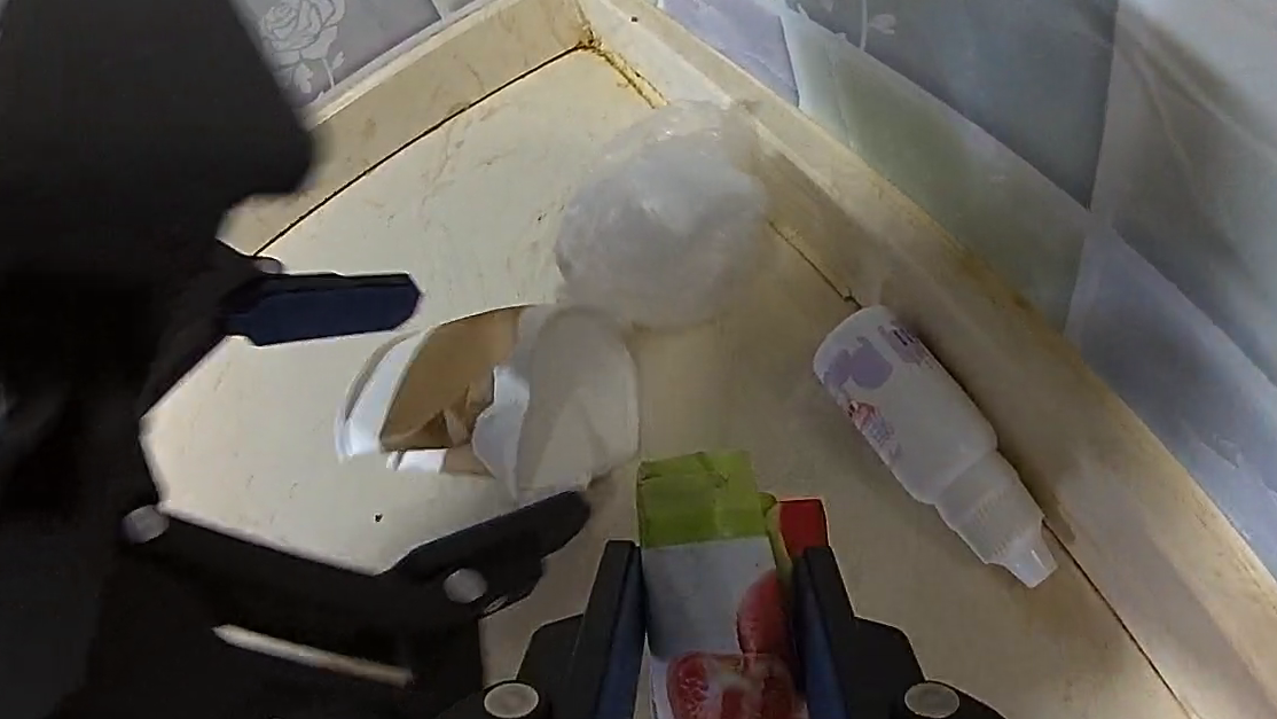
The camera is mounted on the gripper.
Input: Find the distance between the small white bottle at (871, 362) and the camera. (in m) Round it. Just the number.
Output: 0.14
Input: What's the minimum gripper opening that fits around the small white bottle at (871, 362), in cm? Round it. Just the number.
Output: 2
